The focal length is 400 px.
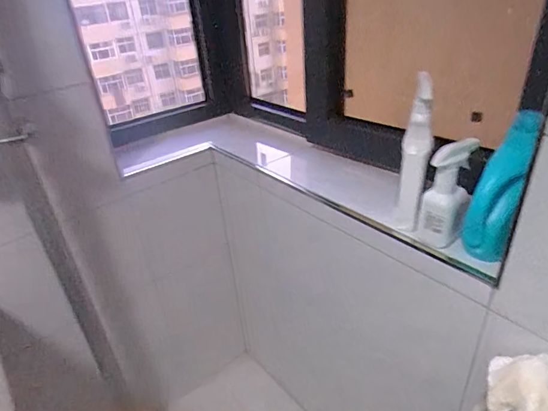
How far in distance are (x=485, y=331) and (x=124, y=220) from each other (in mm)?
905

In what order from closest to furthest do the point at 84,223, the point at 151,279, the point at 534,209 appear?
the point at 534,209 < the point at 84,223 < the point at 151,279

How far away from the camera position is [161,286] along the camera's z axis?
1315mm

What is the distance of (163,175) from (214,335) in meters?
0.616

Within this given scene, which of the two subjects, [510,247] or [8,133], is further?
[8,133]

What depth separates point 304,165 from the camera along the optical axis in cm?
116.7

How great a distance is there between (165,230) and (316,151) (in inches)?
20.27

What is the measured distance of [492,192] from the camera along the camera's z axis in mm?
605

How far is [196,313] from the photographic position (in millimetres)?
1390

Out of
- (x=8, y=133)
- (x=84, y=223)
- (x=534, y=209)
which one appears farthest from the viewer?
(x=84, y=223)

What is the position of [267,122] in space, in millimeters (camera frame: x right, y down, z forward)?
(-19, -256, 1249)

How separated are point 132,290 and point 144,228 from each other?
21.4 cm

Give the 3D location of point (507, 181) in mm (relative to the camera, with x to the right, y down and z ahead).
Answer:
(342, -36, 593)

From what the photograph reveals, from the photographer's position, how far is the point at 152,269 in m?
1.270

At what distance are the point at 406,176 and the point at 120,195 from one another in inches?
29.00

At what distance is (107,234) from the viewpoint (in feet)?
3.641

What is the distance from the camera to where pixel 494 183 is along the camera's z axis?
23.51 inches

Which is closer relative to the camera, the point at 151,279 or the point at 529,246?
the point at 529,246

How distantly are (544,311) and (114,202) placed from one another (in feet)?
3.147

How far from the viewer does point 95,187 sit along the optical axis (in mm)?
1021

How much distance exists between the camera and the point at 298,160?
116.6 cm

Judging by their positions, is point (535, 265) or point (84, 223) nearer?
point (535, 265)

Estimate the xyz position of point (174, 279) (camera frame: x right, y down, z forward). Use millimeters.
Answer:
(-324, 242, 1323)
